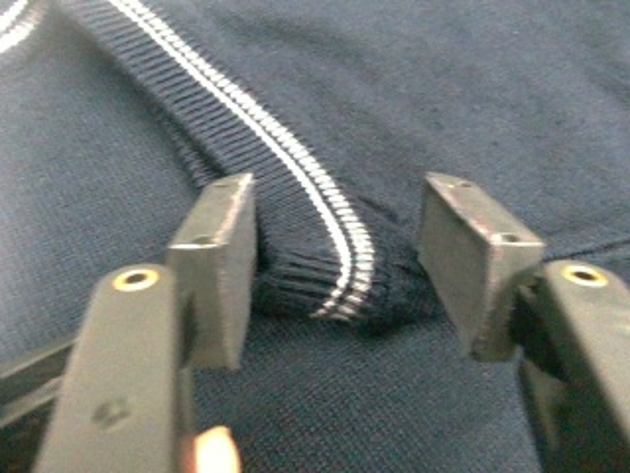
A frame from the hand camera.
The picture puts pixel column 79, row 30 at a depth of 0.14m.
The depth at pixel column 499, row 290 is 0.08m.
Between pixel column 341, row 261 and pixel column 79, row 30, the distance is 0.12m.
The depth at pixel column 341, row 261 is 0.10m.
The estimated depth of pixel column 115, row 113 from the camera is 0.13m.
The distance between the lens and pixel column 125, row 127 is 0.13m.
